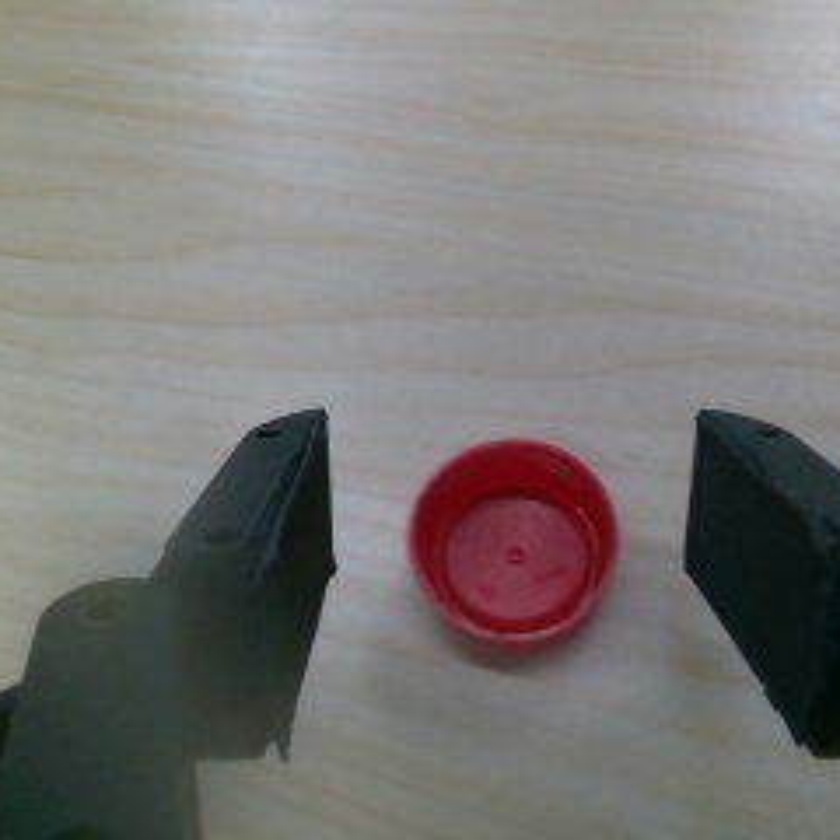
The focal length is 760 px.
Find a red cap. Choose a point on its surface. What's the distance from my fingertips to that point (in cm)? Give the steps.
Where the fingertips would meet: pixel (506, 463), depth ≈ 11.2 cm
Red cap: pixel (512, 516), depth ≈ 13.1 cm
Forward = object depth − fingertip depth = 13.1 − 11.2 = 1.9 cm
Right of the fingertips ≈ 0.3 cm
Down from the fingertips ≈ 1.0 cm
Distance = √(forward² + right² + down²) = √(1.9² + 0.3² + 1.0²) = 2.2 cm
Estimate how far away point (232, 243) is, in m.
0.172
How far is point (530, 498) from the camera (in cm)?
13.1
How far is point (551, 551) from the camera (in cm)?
12.8
